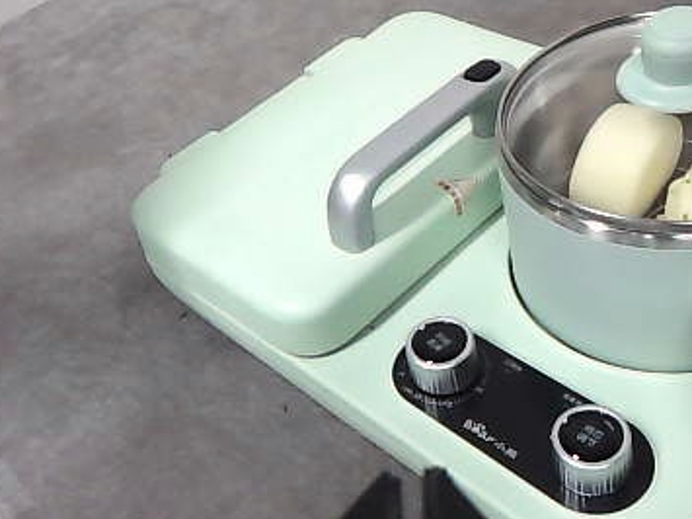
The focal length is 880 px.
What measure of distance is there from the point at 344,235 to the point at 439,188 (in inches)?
2.42

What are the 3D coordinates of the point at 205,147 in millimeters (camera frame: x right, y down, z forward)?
(-82, -66, 529)

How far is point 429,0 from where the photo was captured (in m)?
0.788

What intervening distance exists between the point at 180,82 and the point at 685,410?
53.5 cm

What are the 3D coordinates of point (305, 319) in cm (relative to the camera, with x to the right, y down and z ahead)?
(-2.0, 2.9, 42.4)

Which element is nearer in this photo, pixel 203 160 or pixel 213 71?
pixel 203 160

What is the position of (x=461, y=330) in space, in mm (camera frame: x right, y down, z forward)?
(54, 33, 409)

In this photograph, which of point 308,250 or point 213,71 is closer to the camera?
point 308,250

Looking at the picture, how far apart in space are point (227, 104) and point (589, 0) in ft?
1.031

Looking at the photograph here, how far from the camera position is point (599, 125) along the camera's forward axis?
16.23 inches

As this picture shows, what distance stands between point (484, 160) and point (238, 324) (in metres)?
0.159

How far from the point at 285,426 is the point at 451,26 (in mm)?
279

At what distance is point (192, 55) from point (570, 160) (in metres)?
0.465

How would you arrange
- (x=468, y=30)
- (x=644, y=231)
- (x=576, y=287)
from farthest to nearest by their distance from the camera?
(x=468, y=30), (x=576, y=287), (x=644, y=231)

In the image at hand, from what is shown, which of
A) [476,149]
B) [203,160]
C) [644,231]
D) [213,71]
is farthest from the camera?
[213,71]

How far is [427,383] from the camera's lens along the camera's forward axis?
402mm

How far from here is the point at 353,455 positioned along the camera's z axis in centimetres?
45.9

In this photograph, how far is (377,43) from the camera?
577mm

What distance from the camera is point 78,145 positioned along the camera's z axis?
72.9 centimetres

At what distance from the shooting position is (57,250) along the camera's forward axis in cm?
63.6

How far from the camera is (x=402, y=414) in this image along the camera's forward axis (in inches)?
15.92

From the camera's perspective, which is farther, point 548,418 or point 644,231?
point 548,418

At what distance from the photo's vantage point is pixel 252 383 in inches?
20.03
